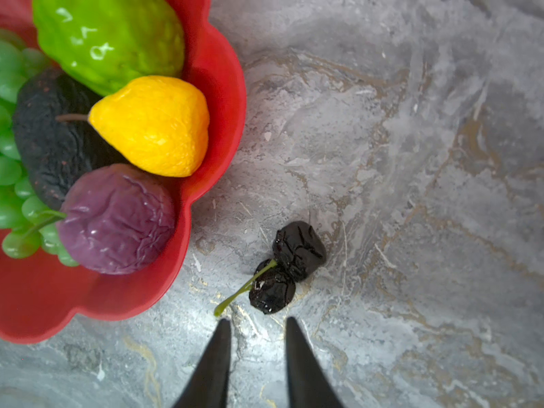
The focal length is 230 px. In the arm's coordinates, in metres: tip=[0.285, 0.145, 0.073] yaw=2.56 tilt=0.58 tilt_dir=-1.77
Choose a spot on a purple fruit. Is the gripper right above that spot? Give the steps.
Purple fruit: pixel (117, 228)
Going straight down, the gripper lands at: (270, 297)
Error right in the picture: about -0.070 m
Error up in the picture: about 0.039 m
Picture right, in the arm's axes = (cos(yaw), sin(yaw)) = (cos(2.56), sin(2.56)) = (-0.836, 0.549)
Picture up, in the arm's axes = (-sin(yaw), cos(yaw)) = (-0.549, -0.836)
Move = error right * picture right + error up * picture up = -0.070 * (-0.836, 0.549) + 0.039 * (-0.549, -0.836) = (0.037, -0.071) m
Goal = tip + move = (0.285, 0.145) + (0.037, -0.071) = (0.322, 0.074) m
Distance to move = sqrt(0.037^2 + (-0.071)^2) = 0.080 m
Lined up (within 0.02 m)? 0.080 >= 0.02, so no
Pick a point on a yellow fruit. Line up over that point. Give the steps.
Yellow fruit: pixel (151, 119)
Going straight down, the gripper lands at: (270, 297)
Error right in the picture: about -0.049 m
Error up in the picture: about 0.087 m
Picture right, in the arm's axes = (cos(yaw), sin(yaw)) = (cos(2.56), sin(2.56)) = (-0.836, 0.549)
Picture up, in the arm's axes = (-sin(yaw), cos(yaw)) = (-0.549, -0.836)
Move = error right * picture right + error up * picture up = -0.049 * (-0.836, 0.549) + 0.087 * (-0.549, -0.836) = (-0.007, -0.100) m
Goal = tip + move = (0.285, 0.145) + (-0.007, -0.100) = (0.278, 0.045) m
Distance to move = sqrt((-0.007)^2 + (-0.100)^2) = 0.100 m
Lined up before the move (within 0.02 m)? 0.100 >= 0.02, so no
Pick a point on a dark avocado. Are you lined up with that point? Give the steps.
Dark avocado: pixel (62, 149)
Going straight down, the gripper lands at: (270, 297)
Error right in the picture: about -0.115 m
Error up in the picture: about 0.081 m
Picture right, in the arm's axes = (cos(yaw), sin(yaw)) = (cos(2.56), sin(2.56)) = (-0.836, 0.549)
Picture up, in the arm's axes = (-sin(yaw), cos(yaw)) = (-0.549, -0.836)
Move = error right * picture right + error up * picture up = -0.115 * (-0.836, 0.549) + 0.081 * (-0.549, -0.836) = (0.052, -0.131) m
Goal = tip + move = (0.285, 0.145) + (0.052, -0.131) = (0.337, 0.014) m
Distance to move = sqrt(0.052^2 + (-0.131)^2) = 0.141 m
Lined up (within 0.02 m)? 0.141 >= 0.02, so no
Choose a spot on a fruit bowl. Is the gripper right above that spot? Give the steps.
Fruit bowl: pixel (28, 295)
Going straight down, the gripper lands at: (270, 297)
Error right in the picture: about -0.151 m
Error up in the picture: about -0.001 m
Picture right, in the arm's axes = (cos(yaw), sin(yaw)) = (cos(2.56), sin(2.56)) = (-0.836, 0.549)
Picture up, in the arm's axes = (-sin(yaw), cos(yaw)) = (-0.549, -0.836)
Move = error right * picture right + error up * picture up = -0.151 * (-0.836, 0.549) + (-0.001) * (-0.549, -0.836) = (0.127, -0.082) m
Goal = tip + move = (0.285, 0.145) + (0.127, -0.082) = (0.412, 0.063) m
Distance to move = sqrt(0.127^2 + (-0.082)^2) = 0.151 m
Lined up (within 0.02 m)? 0.151 >= 0.02, so no
